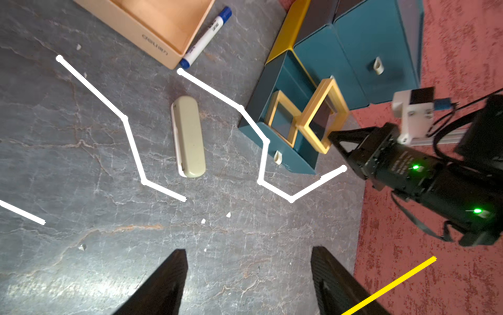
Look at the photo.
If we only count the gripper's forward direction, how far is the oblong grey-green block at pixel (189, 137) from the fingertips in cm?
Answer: Something like 16.0 centimeters.
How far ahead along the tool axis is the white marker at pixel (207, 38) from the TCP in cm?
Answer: I'd say 27.7 centimeters.
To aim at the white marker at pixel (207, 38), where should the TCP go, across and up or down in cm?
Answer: Jog 6.8 centimeters to the left and 11.8 centimeters up.
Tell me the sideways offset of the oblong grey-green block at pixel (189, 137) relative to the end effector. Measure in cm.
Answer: From here, 8.1 centimeters to the left.
